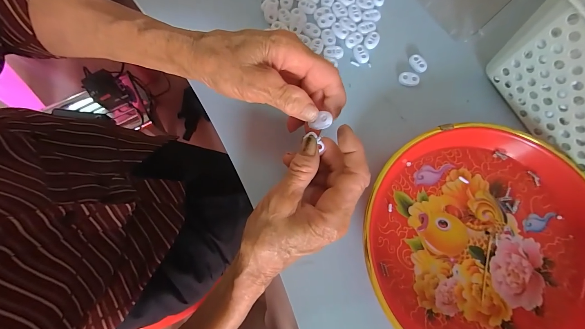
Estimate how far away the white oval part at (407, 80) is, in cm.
30.5
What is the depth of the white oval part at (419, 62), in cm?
30.9
